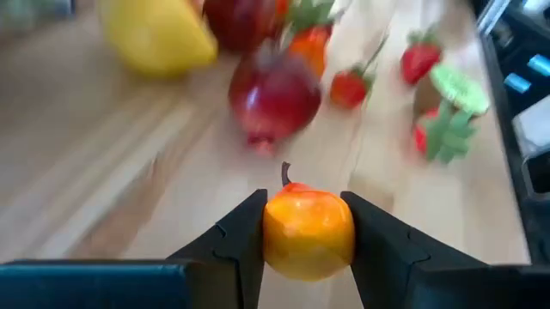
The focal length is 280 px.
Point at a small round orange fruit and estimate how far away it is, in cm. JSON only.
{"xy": [308, 220], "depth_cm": 8.2}
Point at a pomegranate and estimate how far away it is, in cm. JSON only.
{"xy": [273, 88], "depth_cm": 13.7}
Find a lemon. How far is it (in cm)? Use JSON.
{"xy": [161, 39], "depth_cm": 14.0}
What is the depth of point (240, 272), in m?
0.060
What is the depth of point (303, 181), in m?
0.158
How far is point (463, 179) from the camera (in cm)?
21.3
